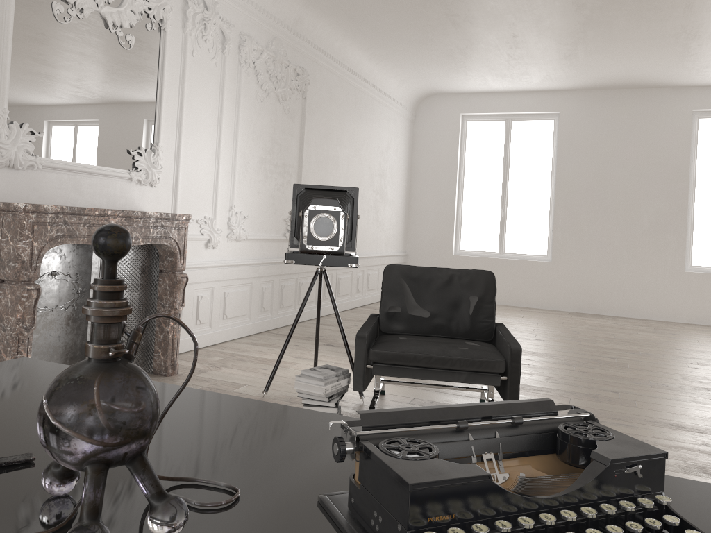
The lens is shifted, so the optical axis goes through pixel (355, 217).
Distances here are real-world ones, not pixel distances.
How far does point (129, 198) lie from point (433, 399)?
2788mm

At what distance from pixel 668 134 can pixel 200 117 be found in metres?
7.93

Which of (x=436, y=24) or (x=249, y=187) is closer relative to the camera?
(x=249, y=187)

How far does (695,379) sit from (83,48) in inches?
232

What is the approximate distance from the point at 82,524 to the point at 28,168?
3923mm

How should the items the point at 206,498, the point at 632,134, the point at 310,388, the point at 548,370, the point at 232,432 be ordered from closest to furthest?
the point at 206,498
the point at 232,432
the point at 310,388
the point at 548,370
the point at 632,134

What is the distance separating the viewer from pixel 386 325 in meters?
4.30

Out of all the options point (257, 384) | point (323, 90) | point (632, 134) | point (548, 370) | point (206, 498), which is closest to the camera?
point (206, 498)

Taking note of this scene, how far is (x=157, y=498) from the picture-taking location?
614 mm

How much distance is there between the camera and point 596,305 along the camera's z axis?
10364 mm

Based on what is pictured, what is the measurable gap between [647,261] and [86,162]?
350 inches

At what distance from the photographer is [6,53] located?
375cm

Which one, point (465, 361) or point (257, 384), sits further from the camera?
point (257, 384)

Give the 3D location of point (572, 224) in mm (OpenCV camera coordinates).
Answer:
(3731, 122, 10554)

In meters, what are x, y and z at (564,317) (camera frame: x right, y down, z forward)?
(3.28, 1.58, 9.66)

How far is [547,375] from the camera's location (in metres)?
5.45

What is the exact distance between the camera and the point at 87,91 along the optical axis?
439cm

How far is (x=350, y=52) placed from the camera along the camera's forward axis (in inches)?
334

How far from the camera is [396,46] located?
8681mm

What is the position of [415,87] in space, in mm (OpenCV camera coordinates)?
(1065, -2299, 10881)

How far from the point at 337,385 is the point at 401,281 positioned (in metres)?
1.07

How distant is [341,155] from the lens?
8.62 metres

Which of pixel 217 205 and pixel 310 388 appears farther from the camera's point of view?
pixel 217 205
